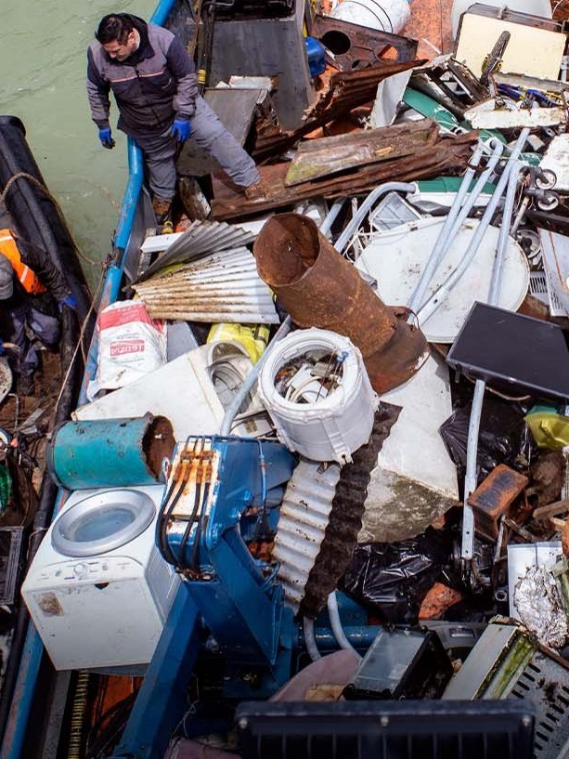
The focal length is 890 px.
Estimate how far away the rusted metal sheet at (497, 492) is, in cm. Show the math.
Opposite edges: (518, 471), (478, 515)
Physical size ≈ 30.3 cm
Size in the image = √((518 - 478)² + (515 - 471)²) = 59 px
Distance = focal length · physical size / size in the image = 890 · 30.3 / 59 = 457.1 cm
